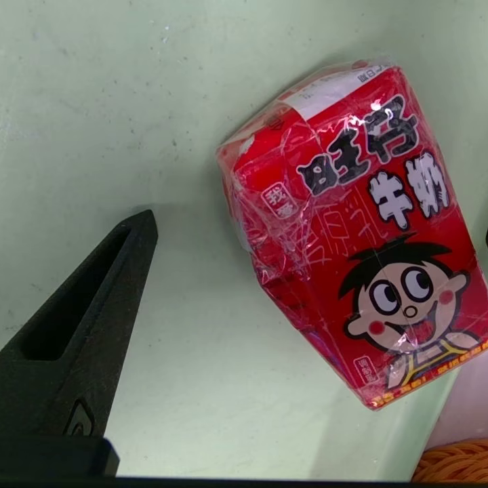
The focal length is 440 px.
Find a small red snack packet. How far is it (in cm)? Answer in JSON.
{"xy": [346, 212], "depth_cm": 11.1}
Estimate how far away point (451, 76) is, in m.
0.13
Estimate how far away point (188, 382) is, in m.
0.15
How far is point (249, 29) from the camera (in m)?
0.11
